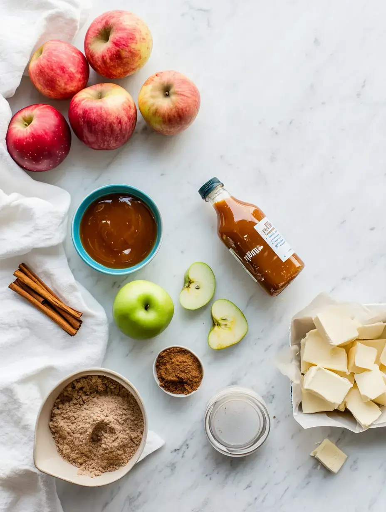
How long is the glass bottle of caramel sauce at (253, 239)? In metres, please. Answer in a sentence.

The actual length of the glass bottle of caramel sauce at (253, 239) is close to 0.155 metres.

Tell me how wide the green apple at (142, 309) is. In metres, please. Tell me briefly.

Width-wise, the green apple at (142, 309) comes in at 0.071 metres.

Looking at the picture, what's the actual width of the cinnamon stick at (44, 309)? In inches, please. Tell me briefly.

The cinnamon stick at (44, 309) is roughly 0.3 inches across.

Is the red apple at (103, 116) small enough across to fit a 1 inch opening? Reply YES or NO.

NO

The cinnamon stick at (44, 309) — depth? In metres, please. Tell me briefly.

The cinnamon stick at (44, 309) sits 0.814 metres from the camera.

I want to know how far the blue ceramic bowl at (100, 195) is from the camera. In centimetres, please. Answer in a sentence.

Seen from the camera, the blue ceramic bowl at (100, 195) lies at a depth of 81.5 centimetres.

